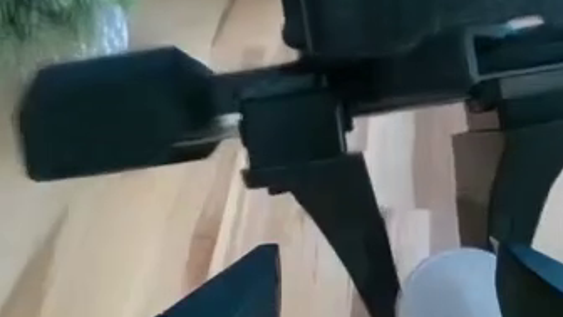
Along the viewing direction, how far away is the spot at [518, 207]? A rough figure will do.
148 mm
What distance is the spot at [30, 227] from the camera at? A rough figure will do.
368 mm
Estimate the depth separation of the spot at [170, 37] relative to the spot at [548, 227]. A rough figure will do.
137 mm
